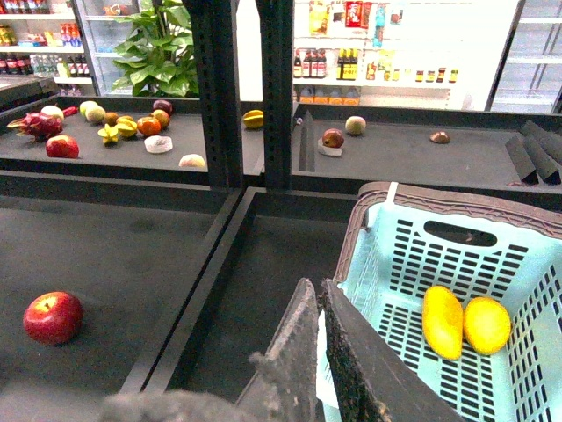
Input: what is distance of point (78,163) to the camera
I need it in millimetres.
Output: 1043 millimetres
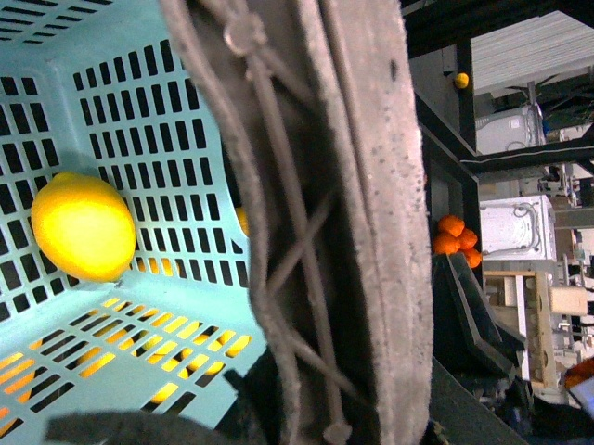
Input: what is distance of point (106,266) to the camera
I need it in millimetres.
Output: 288 millimetres
